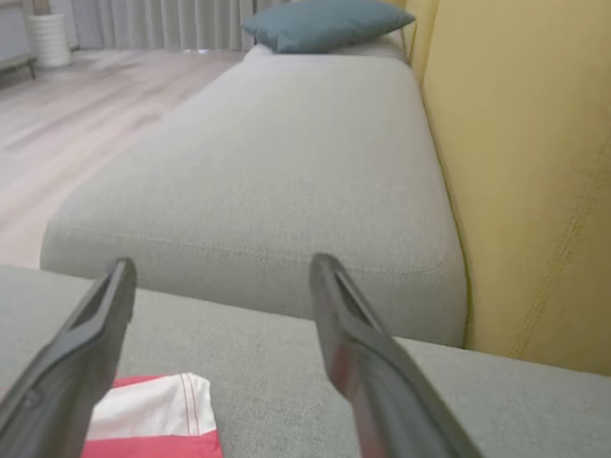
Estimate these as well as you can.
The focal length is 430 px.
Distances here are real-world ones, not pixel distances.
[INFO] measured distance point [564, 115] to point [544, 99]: 50 mm
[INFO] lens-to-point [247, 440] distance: 256 mm
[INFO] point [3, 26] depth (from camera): 2374 mm
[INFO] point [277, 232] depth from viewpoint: 527 mm
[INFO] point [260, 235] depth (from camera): 524 mm
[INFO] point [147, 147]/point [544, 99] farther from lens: point [147, 147]
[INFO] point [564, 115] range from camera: 399 mm
